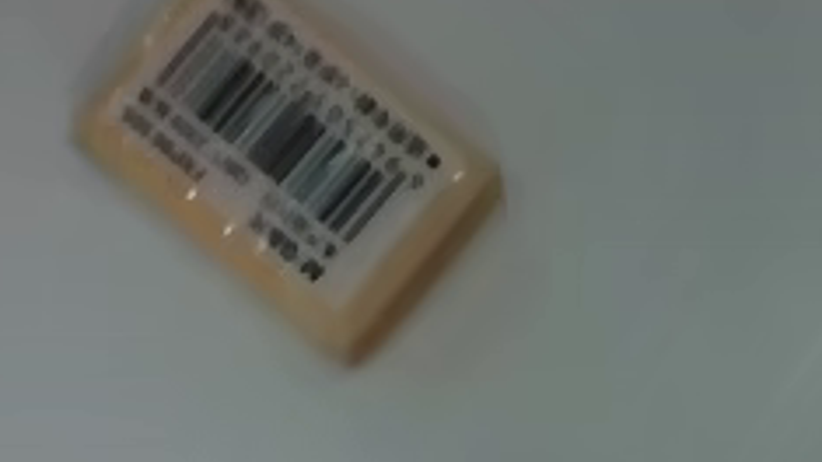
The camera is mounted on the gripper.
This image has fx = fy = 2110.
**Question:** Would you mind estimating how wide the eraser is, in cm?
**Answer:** 2.2cm

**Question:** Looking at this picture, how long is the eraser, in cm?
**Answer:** 3.3cm

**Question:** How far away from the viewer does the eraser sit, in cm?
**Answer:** 18.4cm

